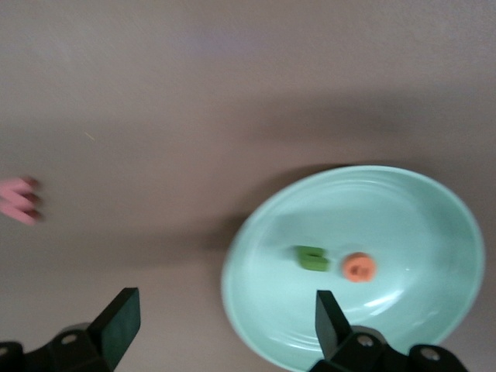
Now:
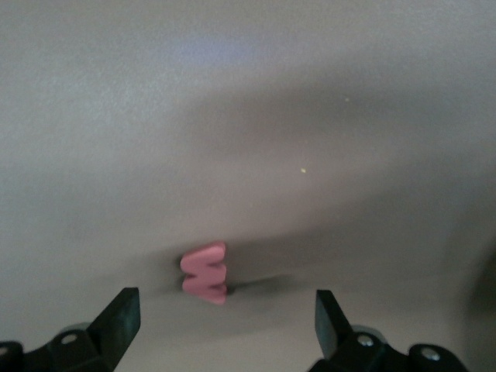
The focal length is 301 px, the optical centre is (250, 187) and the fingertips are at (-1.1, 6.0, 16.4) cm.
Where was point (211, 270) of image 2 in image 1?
[22, 198]
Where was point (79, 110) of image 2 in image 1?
out of view
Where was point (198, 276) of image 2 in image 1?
[11, 201]
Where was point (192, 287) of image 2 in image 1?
[7, 210]
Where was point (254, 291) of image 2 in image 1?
[59, 221]
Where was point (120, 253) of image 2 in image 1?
out of view
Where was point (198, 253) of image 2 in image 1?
[12, 185]
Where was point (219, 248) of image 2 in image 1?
[29, 183]
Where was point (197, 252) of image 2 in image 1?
[11, 183]
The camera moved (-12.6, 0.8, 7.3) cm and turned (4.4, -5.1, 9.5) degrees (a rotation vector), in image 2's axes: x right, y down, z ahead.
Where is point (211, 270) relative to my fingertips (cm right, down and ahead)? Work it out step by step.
Match in image 1: (22, 198)
Lens distortion: small
Without the rotation = (22, 198) rotated by (-4.4, 5.1, -9.5) degrees = (66, 253)
Shift in x = 66 − 211 = -145 px
Pixels from centre = 66 − 250 = -184 px
Depth = (focal length × move right − pixels from centre × move ahead) / shift = (301 × (-12.6) − (-184) × 7.3) / (-145) = (-3792.6 − (-1343.2)) / (-145) = -2449.4 / (-145) = 16.9 cm
Right of the camera = (x − centre x) × depth / focal length = (211 − 250) × 16.9 / 301 = -2.2 cm
Down from the camera = (y − centre y) × depth / focal length = (270 − 187) × 16.9 / 301 = 4.7 cm
From the fingertips = (right, down, depth) − fingertips = (-2.2, 4.7, 16.9) − (-1.1, 6.0, 16.4) = (-1.1, -1.3, 0.5) cm
Between the fingers? maybe
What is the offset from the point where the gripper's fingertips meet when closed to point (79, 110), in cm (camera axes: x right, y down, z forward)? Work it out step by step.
Match in image 1: out of view, so can't triangulate
Depth by eye ≈ 14.7 cm
Right of the camera = (x − centre x) × depth / focal length = (79 − 250) × 14.7 / 301 = -8.4 cm
Down from the camera = (y − centre y) × depth / focal length = (110 − 187) × 14.7 / 301 = -3.8 cm
From the fingertips = (right, down, depth) − fingertips = (-8.4, -3.8, 14.7) − (-1.1, 6.0, 16.4) = (-7.3, -9.8, -1.7) cm
Between the fingers? no
